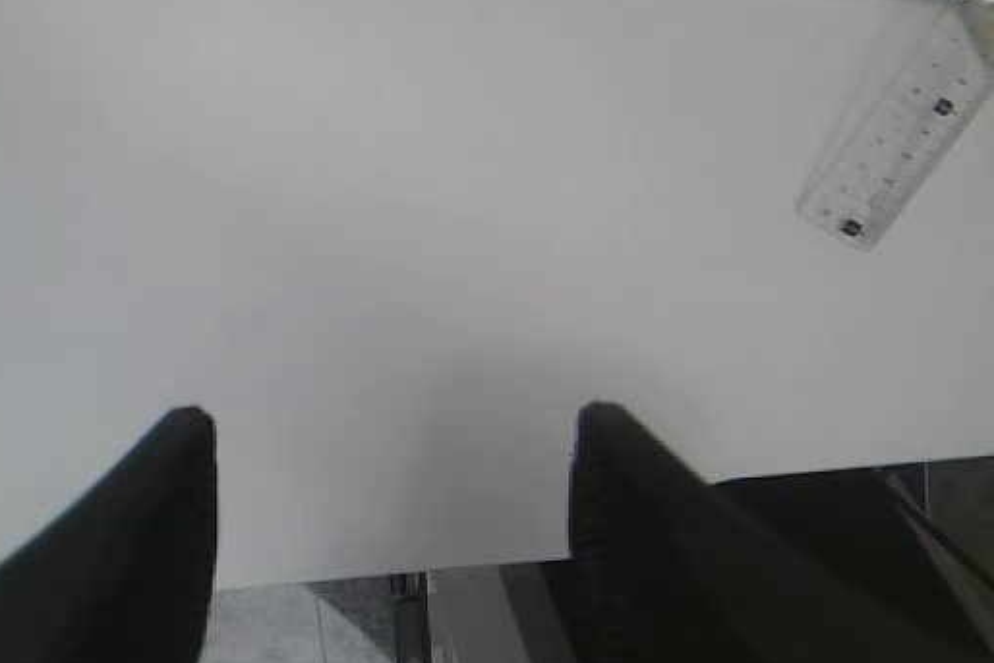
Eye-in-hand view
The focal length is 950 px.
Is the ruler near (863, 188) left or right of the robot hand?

right

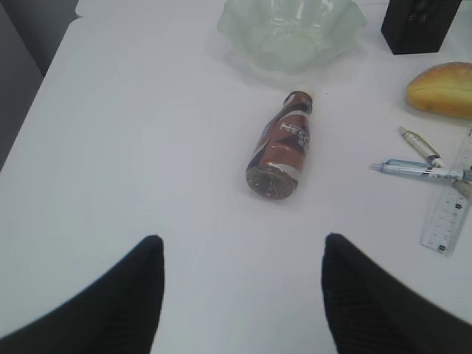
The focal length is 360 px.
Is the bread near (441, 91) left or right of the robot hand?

right

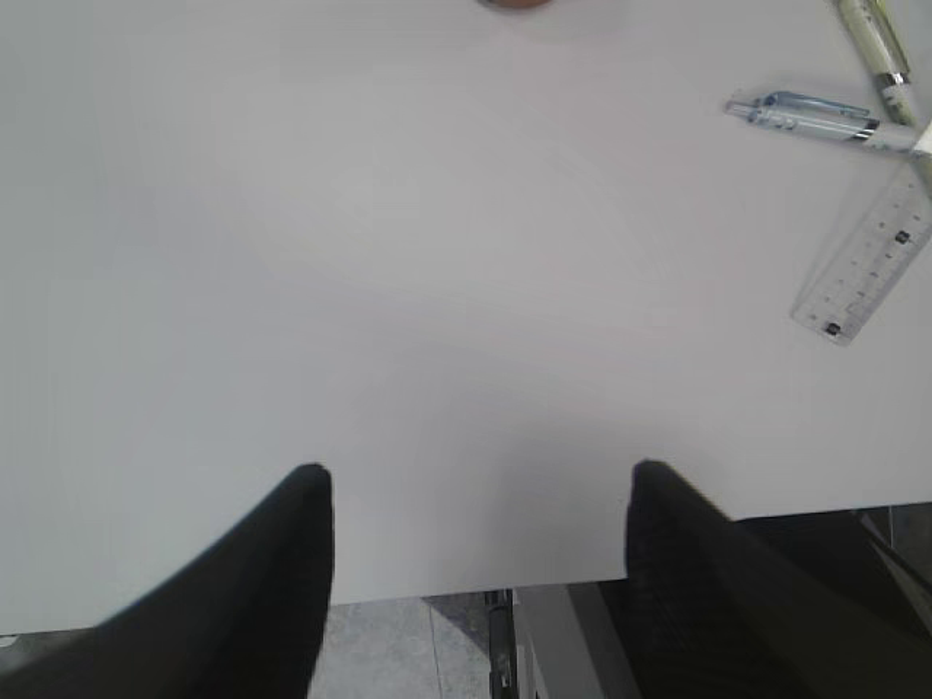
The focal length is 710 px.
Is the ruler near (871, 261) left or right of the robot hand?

right

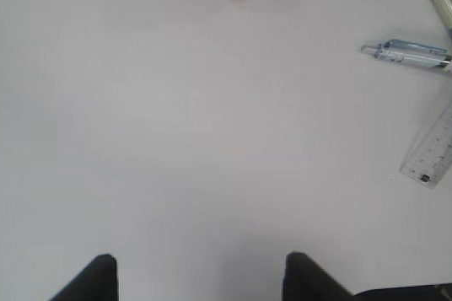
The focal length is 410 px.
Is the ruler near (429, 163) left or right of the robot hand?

right

